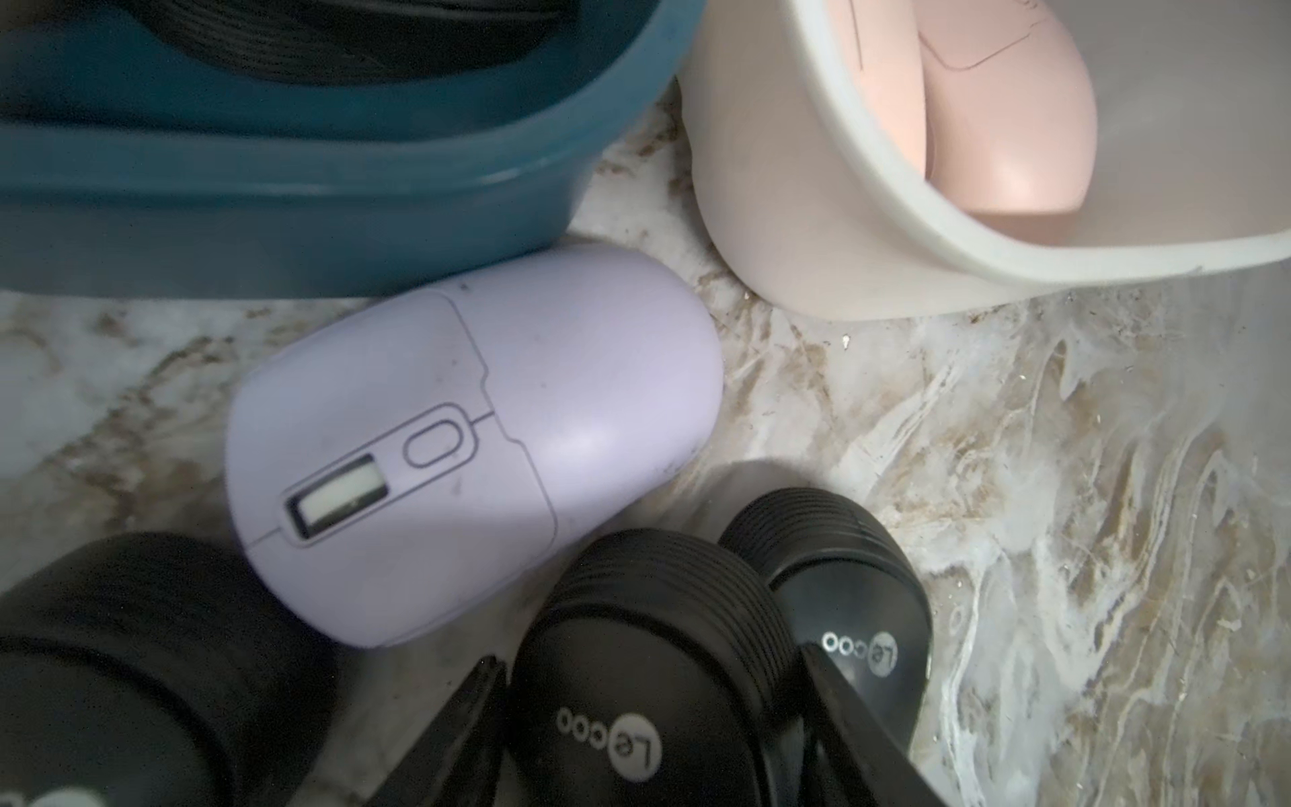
As far as I can tell, the lavender oval mouse at (441,438) is 0.076 m from the camera.
The lavender oval mouse at (441,438) has a width of 0.051 m.
The range from the camera to the teal bin at (190,180) is 0.044 m.
